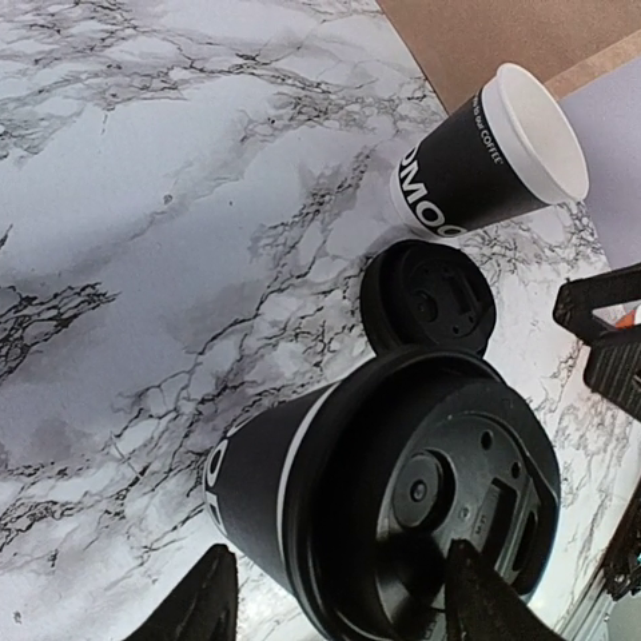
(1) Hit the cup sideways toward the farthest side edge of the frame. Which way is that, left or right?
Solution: Left.
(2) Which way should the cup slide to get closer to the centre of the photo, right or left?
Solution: Left.
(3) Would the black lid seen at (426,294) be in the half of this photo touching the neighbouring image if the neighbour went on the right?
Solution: Yes.
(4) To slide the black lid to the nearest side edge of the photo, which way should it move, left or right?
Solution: Right.
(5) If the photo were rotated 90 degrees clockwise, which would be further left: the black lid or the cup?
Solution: The black lid.
